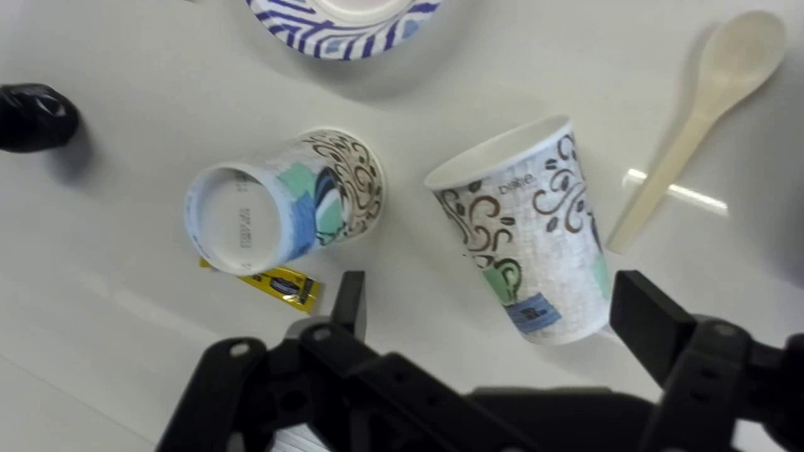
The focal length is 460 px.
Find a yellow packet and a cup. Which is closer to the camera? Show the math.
Yellow packet: at (283, 283), depth ≈ 37.2 cm
Cup: at (509, 187), depth ≈ 22.6 cm
Compare the depths: 22.6 < 37.2
Closer: cup
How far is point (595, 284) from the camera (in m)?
0.25
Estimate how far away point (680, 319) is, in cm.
12.6
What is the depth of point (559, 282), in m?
0.24
